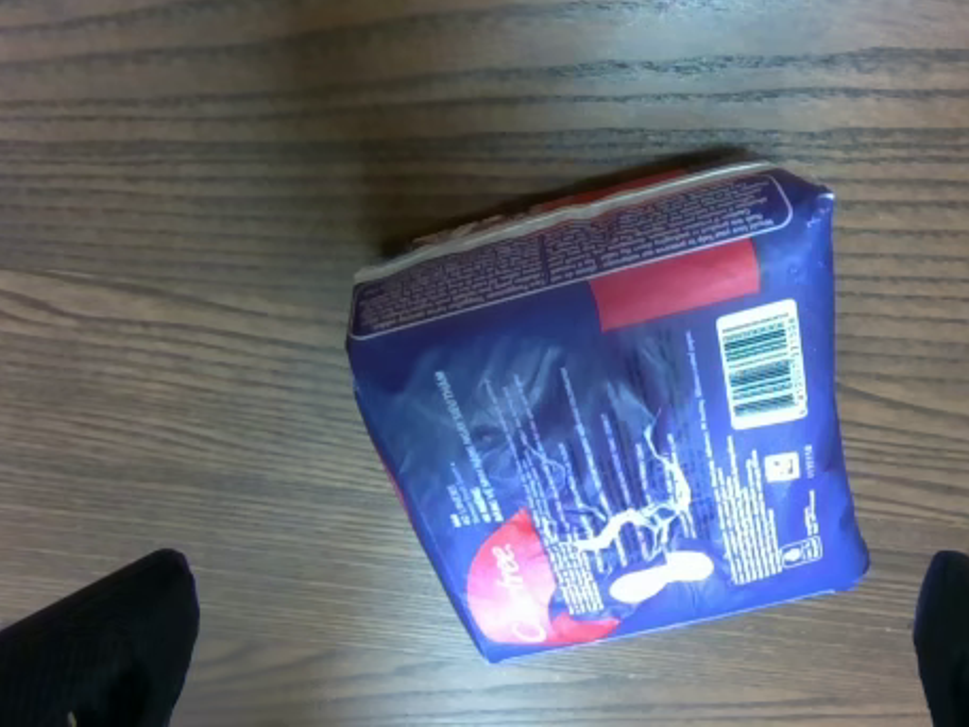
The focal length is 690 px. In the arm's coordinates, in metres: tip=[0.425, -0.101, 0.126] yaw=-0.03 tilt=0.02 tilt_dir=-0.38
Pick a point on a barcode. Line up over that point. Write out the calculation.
Barcode: pixel (759, 332)
Where the gripper would land: (531, 349)
Gap right in the image ≈ 0.053 m
Gap up in the image ≈ 0.005 m
Image right, in the arm's axes = (cos(yaw), sin(yaw)) = (cos(-0.03), sin(-0.03)) = (1.000, -0.030)
Image up, in the arm's axes = (-sin(yaw), cos(yaw)) = (0.030, 1.000)
Move = gap right × image right + gap up × image up = 0.053 × (1.000, -0.030) + 0.005 × (0.030, 1.000) = (0.053, 0.003) m
Goal = tip + move = (0.425, -0.101) + (0.053, 0.003) = (0.478, -0.098) m
Distance to move = √(0.053² + 0.003²) = 0.053 m
Lined up to begin with (within 0.02 m)? 0.053 ≥ 0.02, so no
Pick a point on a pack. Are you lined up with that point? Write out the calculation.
Pack: pixel (589, 341)
Where the gripper would land: (531, 349)
Gap right in the image ≈ 0.014 m
Gap up in the image ≈ 0.002 m
Image right, in the arm's axes = (cos(yaw), sin(yaw)) = (cos(-0.03), sin(-0.03)) = (1.000, -0.030)
Image up, in the arm's axes = (-sin(yaw), cos(yaw)) = (0.030, 1.000)
Move = gap right × image right + gap up × image up = 0.014 × (1.000, -0.030) + 0.002 × (0.030, 1.000) = (0.014, 0.002) m
Goal = tip + move = (0.425, -0.101) + (0.014, 0.002) = (0.439, -0.099) m
Distance to move = √(0.014² + 0.002²) = 0.014 m
Lined up (within 0.02 m)? 0.014 < 0.02, so yes
